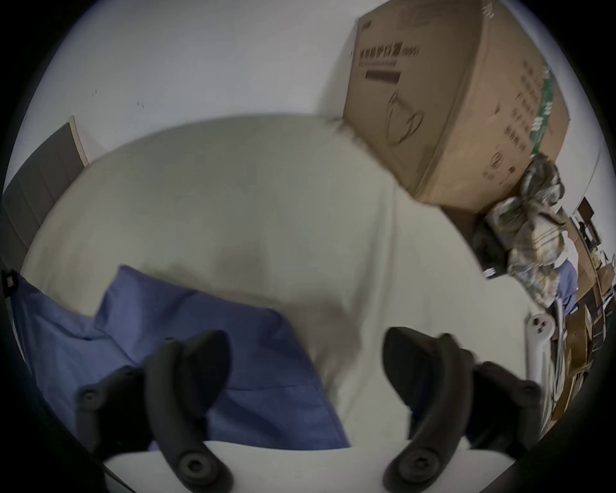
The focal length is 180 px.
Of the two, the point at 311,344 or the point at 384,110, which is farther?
the point at 384,110

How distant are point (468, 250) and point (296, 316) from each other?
28.5cm

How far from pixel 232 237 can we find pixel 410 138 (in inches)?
13.30

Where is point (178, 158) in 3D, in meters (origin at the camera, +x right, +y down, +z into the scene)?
(-0.279, -0.190, 0.296)

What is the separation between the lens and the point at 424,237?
0.729 ft

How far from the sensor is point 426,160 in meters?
0.234

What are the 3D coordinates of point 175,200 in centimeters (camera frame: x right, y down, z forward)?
(-19.4, -6.8, 21.4)

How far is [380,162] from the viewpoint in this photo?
0.362 meters

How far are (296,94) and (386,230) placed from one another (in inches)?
27.34

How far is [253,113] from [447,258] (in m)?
0.765

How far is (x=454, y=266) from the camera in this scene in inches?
7.68

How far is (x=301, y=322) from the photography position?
14.0 centimetres

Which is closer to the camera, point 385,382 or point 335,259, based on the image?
point 385,382

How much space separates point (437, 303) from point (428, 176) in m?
0.203

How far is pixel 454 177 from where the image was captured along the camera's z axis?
233mm

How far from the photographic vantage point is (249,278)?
15.8cm

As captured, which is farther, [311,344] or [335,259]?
[335,259]

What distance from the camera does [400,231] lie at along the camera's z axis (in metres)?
0.221

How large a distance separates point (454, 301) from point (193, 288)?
278 millimetres

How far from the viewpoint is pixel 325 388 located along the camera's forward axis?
108 mm

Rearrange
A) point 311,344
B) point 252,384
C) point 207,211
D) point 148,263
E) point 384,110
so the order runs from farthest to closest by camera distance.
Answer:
point 384,110, point 207,211, point 148,263, point 311,344, point 252,384

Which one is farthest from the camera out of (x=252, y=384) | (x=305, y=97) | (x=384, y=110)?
(x=305, y=97)

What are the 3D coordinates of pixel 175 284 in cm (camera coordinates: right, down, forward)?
(-12.7, 3.5, 14.2)
